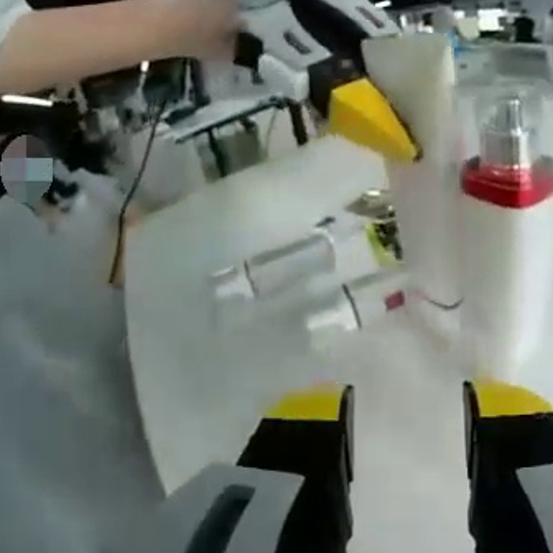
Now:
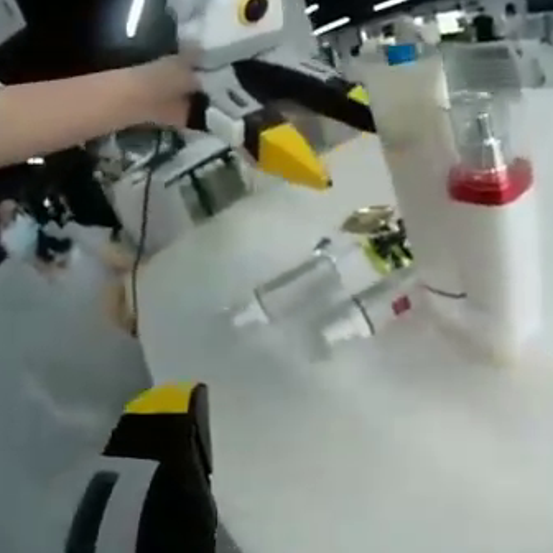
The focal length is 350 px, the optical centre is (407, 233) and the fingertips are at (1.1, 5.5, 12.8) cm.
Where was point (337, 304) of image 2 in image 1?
[326, 289]
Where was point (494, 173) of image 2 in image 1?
[516, 170]
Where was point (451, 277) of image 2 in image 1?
[448, 282]
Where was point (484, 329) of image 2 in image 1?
[478, 342]
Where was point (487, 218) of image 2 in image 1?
[501, 220]
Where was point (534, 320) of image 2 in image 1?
[533, 339]
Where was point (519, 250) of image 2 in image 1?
[530, 260]
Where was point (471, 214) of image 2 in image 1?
[483, 214]
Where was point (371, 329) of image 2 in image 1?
[357, 322]
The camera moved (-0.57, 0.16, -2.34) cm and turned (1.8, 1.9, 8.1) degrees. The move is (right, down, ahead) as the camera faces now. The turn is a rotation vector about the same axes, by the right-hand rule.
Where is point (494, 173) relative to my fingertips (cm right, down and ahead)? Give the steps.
Same point in image 1: (516, 170)
Lens distortion: small
Without the rotation = (516, 170) rotated by (-1.8, -1.9, -8.1) degrees = (494, 168)
Parallax in y = 168 - 173 = -5 px, too small to triangulate
Depth ~ 15.9 cm
Right of the camera ~ 4.1 cm
Down from the camera ~ -2.8 cm
Offset = (right, down, depth) - fingertips = (4.1, -2.8, 15.9) - (1.1, 5.5, 12.8) = (3.0, -8.3, 3.1) cm
Between the fingers? no
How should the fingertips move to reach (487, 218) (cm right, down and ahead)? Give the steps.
Same point in image 1: (501, 220)
Lens distortion: small
Without the rotation = (501, 220) rotated by (-1.8, -1.9, -8.1) degrees = (487, 219)
Parallax in y = 219 - 218 = 1 px, too small to triangulate
Depth ~ 16.5 cm
Right of the camera = (x - centre x) * depth / focal length = (487 - 407) * 16.5 / 350 = 3.8 cm
Down from the camera = (y - centre y) * depth / focal length = (218 - 233) * 16.5 / 350 = -0.7 cm
Offset = (right, down, depth) - fingertips = (3.8, -0.7, 16.5) - (1.1, 5.5, 12.8) = (2.7, -6.2, 3.7) cm
Between the fingers? no
